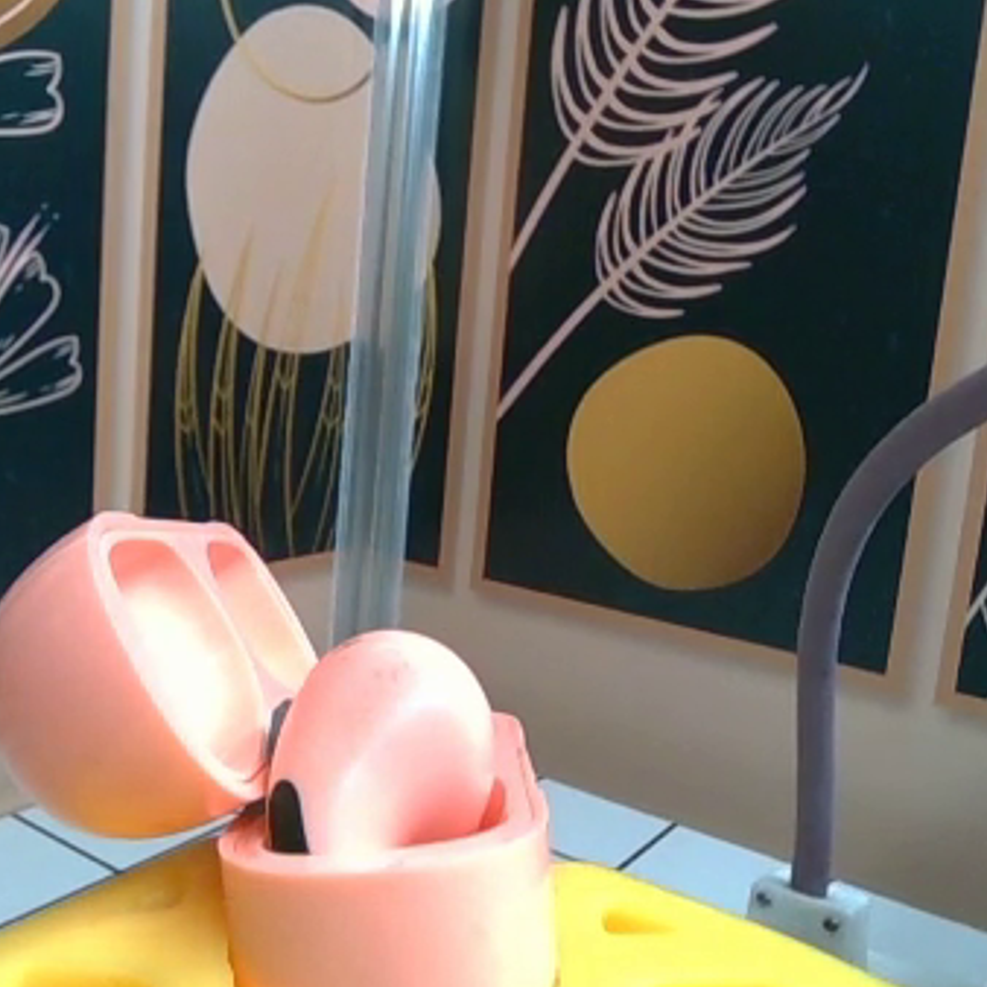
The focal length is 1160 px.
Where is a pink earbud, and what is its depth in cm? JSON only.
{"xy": [381, 763], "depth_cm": 7.1}
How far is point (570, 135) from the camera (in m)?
0.84
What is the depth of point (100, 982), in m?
0.07
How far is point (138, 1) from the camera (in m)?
0.71
